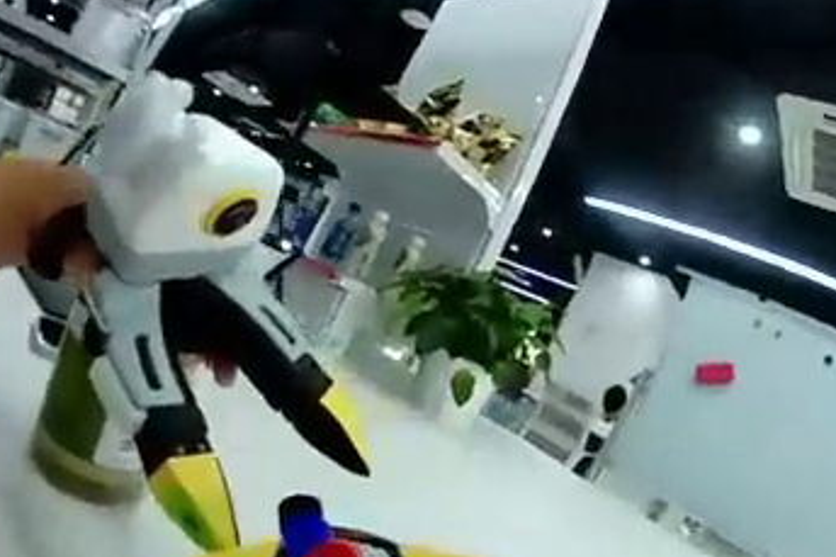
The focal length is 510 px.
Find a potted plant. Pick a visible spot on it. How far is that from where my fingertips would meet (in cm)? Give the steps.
Where the fingertips would meet: at (388, 509), depth ~ 12.8 cm
Potted plant: at (482, 339), depth ~ 92.6 cm
Ahead = object depth - fingertip depth = 92.6 - 12.8 = 79.8 cm
Right of the fingertips ~ 24.1 cm
Down from the fingertips ~ 1.6 cm
Distance = sqrt(ahead**2 + right**2 + down**2) = sqrt(79.8**2 + 24.1**2 + 1.6**2) = 83.4 cm
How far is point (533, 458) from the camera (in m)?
1.044
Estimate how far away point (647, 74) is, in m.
2.548
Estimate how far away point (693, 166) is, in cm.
301.1
